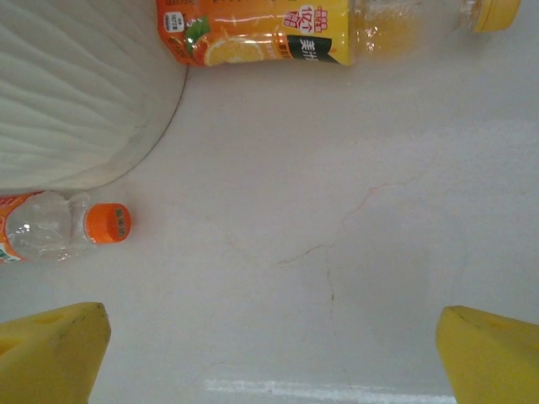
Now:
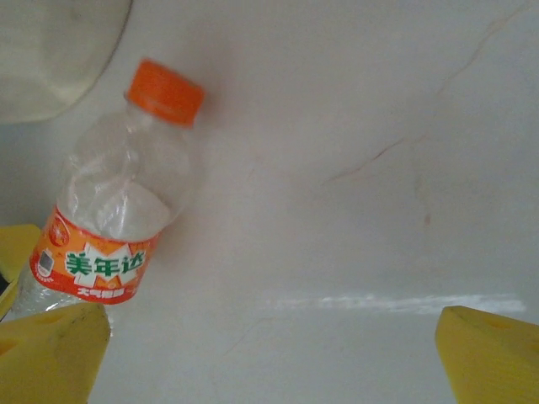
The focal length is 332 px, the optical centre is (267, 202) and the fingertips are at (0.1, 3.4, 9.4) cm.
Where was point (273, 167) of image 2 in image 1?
[240, 250]
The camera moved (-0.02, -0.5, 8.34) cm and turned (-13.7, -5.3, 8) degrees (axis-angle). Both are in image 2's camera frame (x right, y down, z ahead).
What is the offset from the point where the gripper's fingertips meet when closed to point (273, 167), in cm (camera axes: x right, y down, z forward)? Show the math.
Match in image 1: (240, 250)
Lens distortion: small
Without the rotation = (240, 250) rotated by (13.7, 5.3, -8) degrees = (272, 171)
Disparity in y = 171 − 167 = 4 px, too small to triangulate
Estimated depth ≈ 16.0 cm
Right of the camera = (x − centre x) × depth / focal length = (273 − 267) × 16.0 / 332 = 0.3 cm
Down from the camera = (y − centre y) × depth / focal length = (167 − 202) × 16.0 / 332 = -1.7 cm
From the fingertips = (right, down, depth) − fingertips = (0.3, -1.7, 16.0) − (0.1, 3.4, 9.4) = (0.2, -5.1, 6.6) cm
Between the fingers? no
